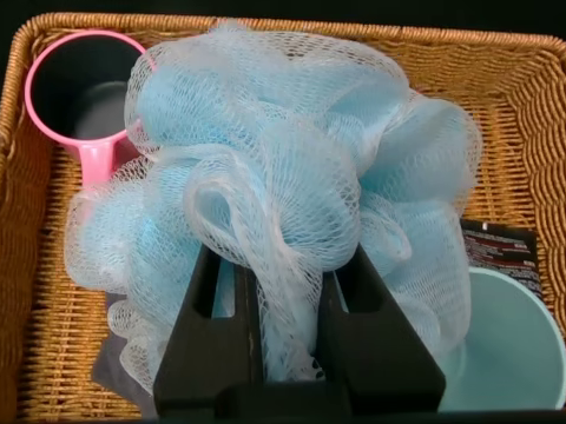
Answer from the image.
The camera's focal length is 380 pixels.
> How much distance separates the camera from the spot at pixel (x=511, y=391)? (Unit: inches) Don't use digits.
Eight inches
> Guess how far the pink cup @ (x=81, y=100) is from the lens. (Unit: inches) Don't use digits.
Eleven inches
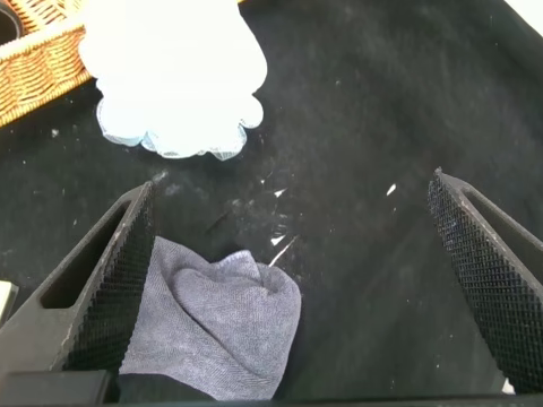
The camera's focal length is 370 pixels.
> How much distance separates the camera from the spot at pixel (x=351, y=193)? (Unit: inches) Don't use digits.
Fourteen inches
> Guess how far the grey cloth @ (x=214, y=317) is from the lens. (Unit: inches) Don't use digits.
Nine inches
